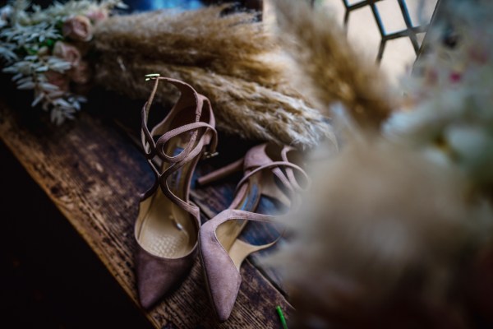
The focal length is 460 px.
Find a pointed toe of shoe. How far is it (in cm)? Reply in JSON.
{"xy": [219, 275], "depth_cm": 39.8}
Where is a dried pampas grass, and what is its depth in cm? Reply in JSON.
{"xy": [211, 70], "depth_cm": 54.4}
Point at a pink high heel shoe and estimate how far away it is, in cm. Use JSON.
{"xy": [171, 192], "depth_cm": 45.9}
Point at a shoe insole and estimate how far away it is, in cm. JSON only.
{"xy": [169, 215], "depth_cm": 49.1}
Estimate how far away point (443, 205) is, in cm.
24.1
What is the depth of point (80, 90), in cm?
62.0
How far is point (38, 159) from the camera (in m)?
0.556
